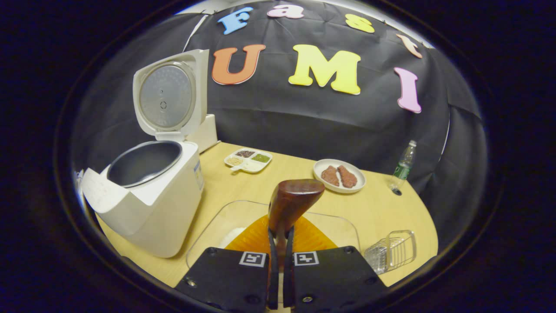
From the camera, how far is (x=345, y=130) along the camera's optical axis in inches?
24.01

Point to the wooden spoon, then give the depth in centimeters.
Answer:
[292, 200], 7.9 centimeters

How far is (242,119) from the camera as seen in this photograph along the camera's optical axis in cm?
70.1

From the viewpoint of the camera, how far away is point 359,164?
2.151ft

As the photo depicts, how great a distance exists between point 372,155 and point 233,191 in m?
0.68

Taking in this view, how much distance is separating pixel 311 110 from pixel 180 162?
0.60m

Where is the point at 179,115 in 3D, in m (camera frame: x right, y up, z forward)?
(-0.222, 0.112, 0.239)

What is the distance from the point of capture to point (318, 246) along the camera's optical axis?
0.256ft

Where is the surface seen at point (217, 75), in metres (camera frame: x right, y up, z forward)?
(-0.336, 0.526, 0.577)

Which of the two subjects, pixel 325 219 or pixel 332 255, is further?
pixel 325 219

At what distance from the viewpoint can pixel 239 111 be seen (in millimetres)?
685

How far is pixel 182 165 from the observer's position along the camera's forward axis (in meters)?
0.20

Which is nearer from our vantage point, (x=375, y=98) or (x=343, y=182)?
(x=343, y=182)

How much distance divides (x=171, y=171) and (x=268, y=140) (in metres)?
0.58

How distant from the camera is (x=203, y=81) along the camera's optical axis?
0.637 feet

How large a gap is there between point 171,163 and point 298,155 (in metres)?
0.60

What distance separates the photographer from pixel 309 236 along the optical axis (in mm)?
92

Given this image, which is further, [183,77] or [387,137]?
[387,137]
